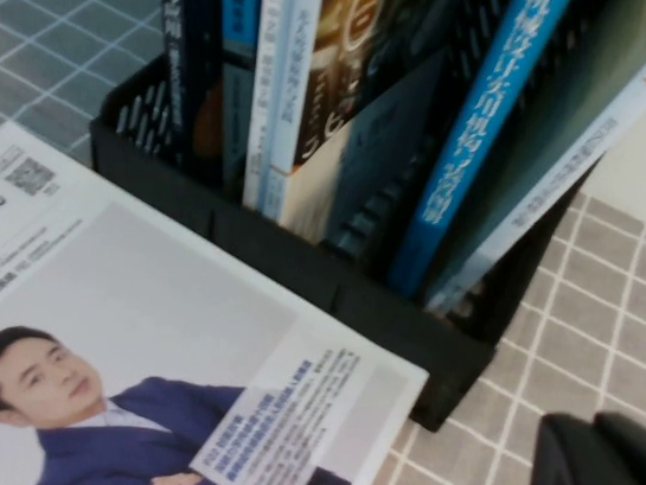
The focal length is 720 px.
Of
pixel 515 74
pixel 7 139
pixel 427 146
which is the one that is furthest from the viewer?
pixel 427 146

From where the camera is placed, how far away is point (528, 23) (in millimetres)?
301

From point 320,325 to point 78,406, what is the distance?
0.134 metres

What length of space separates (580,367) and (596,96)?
0.232 meters

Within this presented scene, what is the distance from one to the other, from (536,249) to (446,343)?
3.96 inches

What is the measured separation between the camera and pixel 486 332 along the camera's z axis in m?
0.398

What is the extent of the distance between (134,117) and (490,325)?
243mm

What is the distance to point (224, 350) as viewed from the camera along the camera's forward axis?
0.381m

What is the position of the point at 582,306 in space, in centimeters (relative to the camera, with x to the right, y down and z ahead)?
(18.6, 4.6, 52.4)

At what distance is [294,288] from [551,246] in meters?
0.245

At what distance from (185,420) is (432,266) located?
7.07 inches

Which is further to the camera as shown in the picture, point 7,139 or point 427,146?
point 427,146

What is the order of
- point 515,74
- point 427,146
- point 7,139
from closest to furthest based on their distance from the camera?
point 515,74 < point 7,139 < point 427,146

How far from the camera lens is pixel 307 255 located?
0.382 metres

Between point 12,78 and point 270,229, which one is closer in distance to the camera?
point 270,229

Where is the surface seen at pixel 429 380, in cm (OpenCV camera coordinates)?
(5.9, 7.6, 39.6)

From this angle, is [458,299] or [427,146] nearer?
[458,299]

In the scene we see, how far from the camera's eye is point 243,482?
33.8 cm

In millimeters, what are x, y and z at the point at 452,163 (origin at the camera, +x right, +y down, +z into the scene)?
(65, -40, 370)

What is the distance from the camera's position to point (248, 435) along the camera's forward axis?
1.160ft

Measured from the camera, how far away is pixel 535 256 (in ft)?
1.394

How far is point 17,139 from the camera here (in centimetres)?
43.4

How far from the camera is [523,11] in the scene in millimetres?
298
